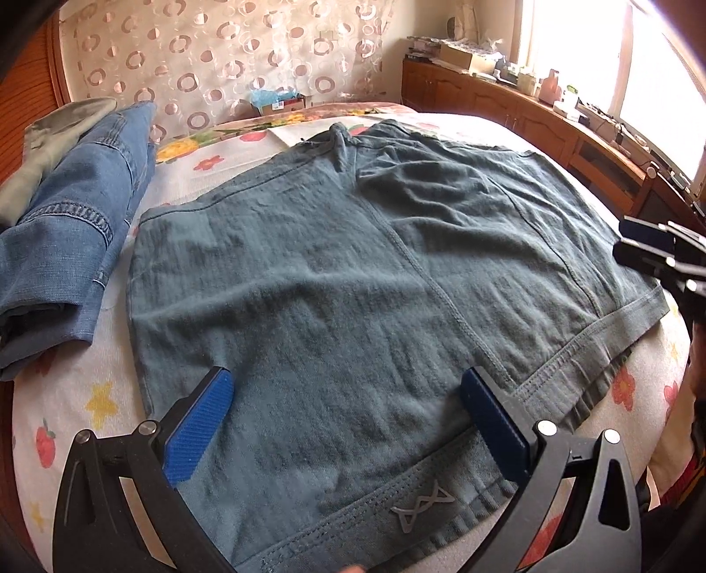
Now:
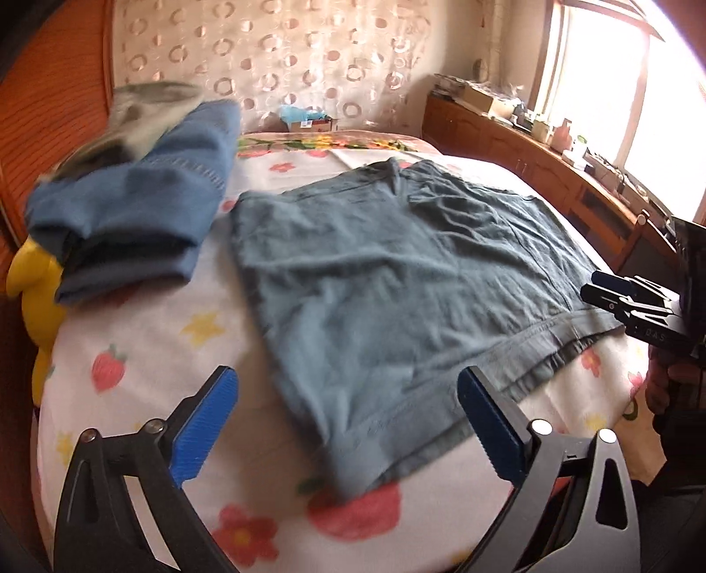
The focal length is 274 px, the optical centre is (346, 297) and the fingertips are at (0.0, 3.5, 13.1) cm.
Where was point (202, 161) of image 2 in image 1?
[76, 198]
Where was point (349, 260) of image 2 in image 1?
[245, 297]
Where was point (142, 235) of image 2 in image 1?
[30, 306]
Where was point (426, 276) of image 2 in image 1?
[370, 302]
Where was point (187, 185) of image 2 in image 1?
[55, 236]
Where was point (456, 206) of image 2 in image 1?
[426, 175]
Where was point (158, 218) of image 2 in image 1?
[35, 286]
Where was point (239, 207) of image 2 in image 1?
[139, 233]
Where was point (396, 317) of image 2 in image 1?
[314, 386]
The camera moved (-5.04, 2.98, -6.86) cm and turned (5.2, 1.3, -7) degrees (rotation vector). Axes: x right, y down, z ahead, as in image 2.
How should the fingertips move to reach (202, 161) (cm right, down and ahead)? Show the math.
Same point in image 1: (76, 198)
Lens distortion: too large to triangulate
Depth by eye ~ 16.3 cm
Right of the camera ~ -10.6 cm
Down from the camera ~ -10.0 cm
Offset = (right, down, depth) - fingertips = (-10.6, -10.0, 16.3) - (0.0, 3.5, 13.1) = (-10.6, -13.5, 3.2) cm
Would closing now pinch that exact spot? no
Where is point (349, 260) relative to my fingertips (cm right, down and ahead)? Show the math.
Same point in image 1: (245, 297)
Lens distortion: small
Without the rotation = (245, 297) rotated by (-5.2, -1.3, 7) degrees = (237, 309)
Parallax in x = 237 - 349 = -112 px
Pixels from centre = 237 - 346 = -109 px
Depth = (focal length * move right - pixels from centre * move ahead) / parallax = (274 * (-5.04) - (-109) * (-6.86)) / (-112) = (-1380.96 - 747.74) / (-112) = -2128.7 / (-112) = 19.0 cm
Right of the camera = (x - centre x) * depth / focal length = (349 - 346) * 19.0 / 274 = 0.2 cm
Down from the camera = (y - centre y) * depth / focal length = (260 - 297) * 19.0 / 274 = -2.6 cm
Offset = (right, down, depth) - fingertips = (0.2, -2.6, 19.0) - (0.0, 3.5, 13.1) = (0.2, -6.1, 5.9) cm
Would closing now pinch that exact spot? no
